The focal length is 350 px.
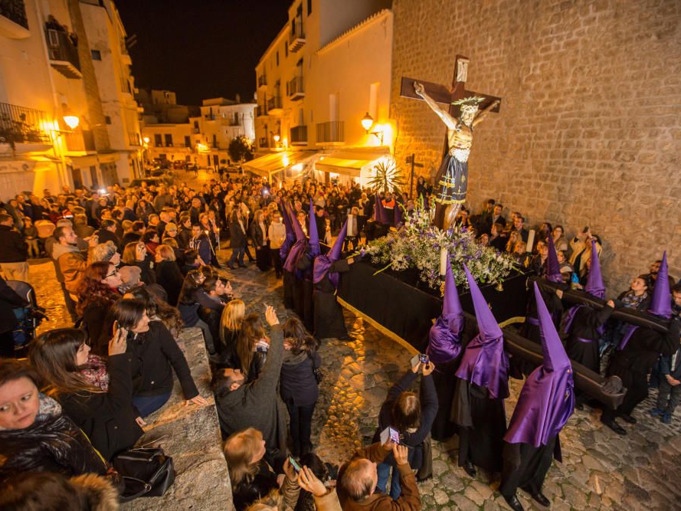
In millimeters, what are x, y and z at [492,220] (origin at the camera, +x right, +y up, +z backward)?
(4135, 961, -9433)

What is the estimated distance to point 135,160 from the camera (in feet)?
96.9

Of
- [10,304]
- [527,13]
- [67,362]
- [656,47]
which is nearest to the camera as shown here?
[67,362]

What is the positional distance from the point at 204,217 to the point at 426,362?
6672mm

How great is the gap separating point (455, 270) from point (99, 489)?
14.6ft

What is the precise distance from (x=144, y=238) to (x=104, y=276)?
2847mm

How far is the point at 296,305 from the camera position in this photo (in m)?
6.77

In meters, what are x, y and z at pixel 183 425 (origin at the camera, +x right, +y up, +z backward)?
(-1.19, -1.29, -2.70)

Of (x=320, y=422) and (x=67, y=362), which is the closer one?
(x=67, y=362)

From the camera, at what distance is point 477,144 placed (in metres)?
10.3

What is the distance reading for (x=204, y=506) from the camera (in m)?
2.02

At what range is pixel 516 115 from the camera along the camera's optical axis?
900cm

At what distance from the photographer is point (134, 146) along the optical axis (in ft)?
87.4

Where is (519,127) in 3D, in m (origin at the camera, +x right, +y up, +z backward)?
(4.65, 3.32, -8.96)

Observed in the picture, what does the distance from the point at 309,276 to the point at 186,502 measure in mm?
4192

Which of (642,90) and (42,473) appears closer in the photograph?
(42,473)

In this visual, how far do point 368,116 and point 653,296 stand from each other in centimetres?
1213

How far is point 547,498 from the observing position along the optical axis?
3.25 m

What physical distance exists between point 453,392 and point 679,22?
7491mm

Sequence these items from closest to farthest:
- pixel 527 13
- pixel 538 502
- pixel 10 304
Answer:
1. pixel 538 502
2. pixel 10 304
3. pixel 527 13

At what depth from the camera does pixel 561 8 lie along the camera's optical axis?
25.4ft

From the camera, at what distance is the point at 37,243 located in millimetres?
9752

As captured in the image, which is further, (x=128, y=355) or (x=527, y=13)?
(x=527, y=13)
